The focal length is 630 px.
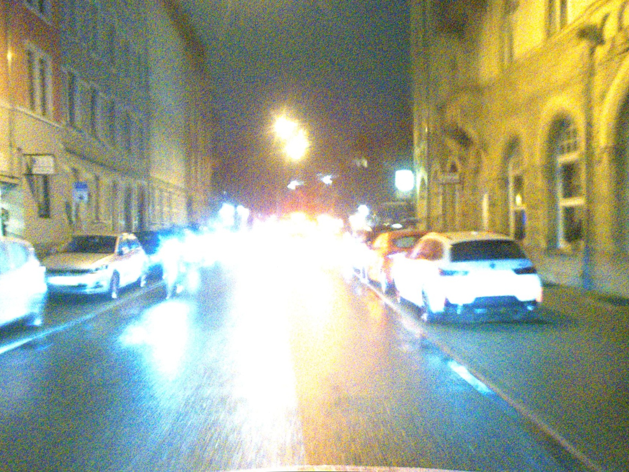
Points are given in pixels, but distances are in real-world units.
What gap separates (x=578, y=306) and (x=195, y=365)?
6.85m

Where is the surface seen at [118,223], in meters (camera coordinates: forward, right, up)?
(31.60, -9.77, 0.61)

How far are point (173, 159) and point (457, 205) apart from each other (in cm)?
2663

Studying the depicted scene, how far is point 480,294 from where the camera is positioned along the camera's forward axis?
392 inches

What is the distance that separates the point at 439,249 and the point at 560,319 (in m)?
2.14

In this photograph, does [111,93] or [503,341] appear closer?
[503,341]

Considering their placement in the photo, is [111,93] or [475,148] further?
[111,93]

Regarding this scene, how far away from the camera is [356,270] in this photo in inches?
921

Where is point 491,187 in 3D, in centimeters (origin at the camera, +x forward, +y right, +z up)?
(1950, 546, 142)

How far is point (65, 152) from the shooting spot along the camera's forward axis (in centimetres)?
2400

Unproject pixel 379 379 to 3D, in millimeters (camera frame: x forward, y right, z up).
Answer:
(6887, 704, -1480)

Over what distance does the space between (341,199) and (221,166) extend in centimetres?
1347

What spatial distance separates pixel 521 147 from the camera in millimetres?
18189

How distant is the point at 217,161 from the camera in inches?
2557

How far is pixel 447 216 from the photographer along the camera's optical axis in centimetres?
2540

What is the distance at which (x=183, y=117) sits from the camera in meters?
50.4

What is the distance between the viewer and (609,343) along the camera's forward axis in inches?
320

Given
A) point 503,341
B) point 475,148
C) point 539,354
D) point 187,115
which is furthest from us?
point 187,115

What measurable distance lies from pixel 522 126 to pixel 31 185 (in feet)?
50.8

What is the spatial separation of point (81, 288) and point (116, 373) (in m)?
7.60

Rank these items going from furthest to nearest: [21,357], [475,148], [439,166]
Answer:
1. [439,166]
2. [475,148]
3. [21,357]

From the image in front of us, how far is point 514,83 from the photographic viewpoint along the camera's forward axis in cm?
1721

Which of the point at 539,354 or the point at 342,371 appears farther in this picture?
the point at 539,354
